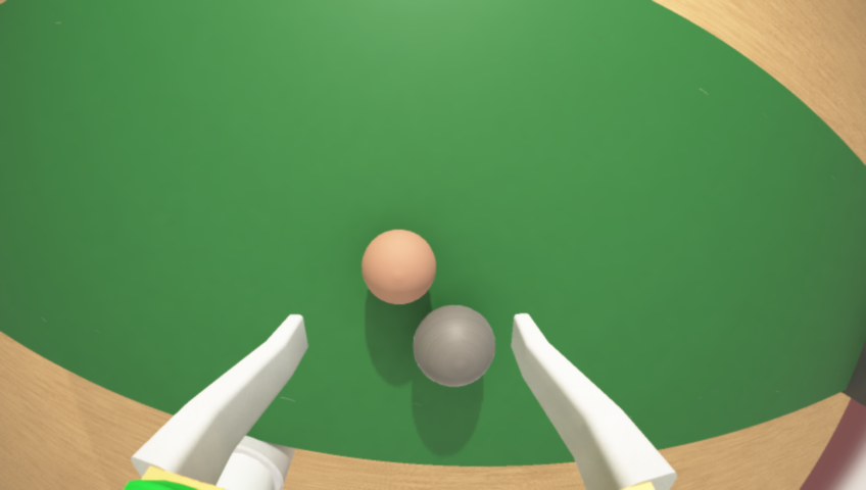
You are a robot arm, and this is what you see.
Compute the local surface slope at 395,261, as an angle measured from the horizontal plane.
22 deg
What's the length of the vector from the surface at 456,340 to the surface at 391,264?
7 cm
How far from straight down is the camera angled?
12 deg
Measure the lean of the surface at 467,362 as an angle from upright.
81 deg
